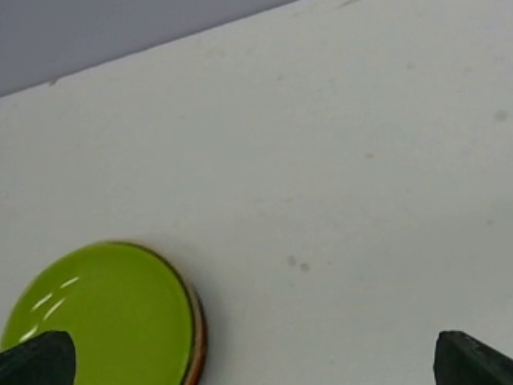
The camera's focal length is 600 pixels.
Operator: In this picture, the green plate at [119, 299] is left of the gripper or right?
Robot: Left.
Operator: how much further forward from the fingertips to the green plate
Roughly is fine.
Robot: 190 millimetres ahead.
